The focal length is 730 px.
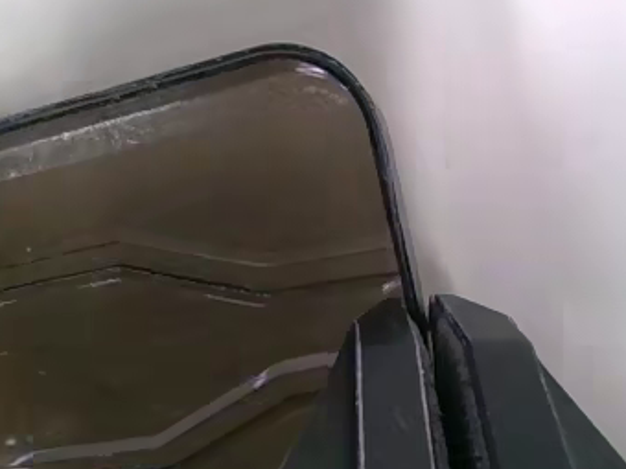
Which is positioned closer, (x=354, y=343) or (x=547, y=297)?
(x=354, y=343)

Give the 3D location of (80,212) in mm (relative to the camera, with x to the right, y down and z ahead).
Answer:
(-35, -3, 109)

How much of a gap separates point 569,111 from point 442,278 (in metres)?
0.030

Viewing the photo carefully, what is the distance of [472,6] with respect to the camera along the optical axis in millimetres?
108

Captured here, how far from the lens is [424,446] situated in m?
0.065

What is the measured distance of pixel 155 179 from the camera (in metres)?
0.105

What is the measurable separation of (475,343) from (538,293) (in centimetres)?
3.0

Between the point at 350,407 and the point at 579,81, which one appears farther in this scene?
the point at 579,81

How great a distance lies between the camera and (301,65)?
0.340ft

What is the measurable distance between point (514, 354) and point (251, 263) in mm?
41

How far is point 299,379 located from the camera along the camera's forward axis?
3.97 inches

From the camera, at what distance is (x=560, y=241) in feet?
0.336

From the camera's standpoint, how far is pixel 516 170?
105 mm

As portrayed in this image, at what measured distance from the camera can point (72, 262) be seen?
110 mm

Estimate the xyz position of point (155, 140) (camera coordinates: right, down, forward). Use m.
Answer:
(-0.022, -0.013, 0.104)

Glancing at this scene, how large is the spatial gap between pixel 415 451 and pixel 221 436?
0.152ft

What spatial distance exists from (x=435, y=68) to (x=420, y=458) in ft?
0.210

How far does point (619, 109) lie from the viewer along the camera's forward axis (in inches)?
4.04

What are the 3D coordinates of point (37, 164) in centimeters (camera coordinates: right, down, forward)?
(-4.1, -1.0, 10.9)

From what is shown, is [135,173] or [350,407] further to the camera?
[135,173]

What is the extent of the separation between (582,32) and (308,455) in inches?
2.92
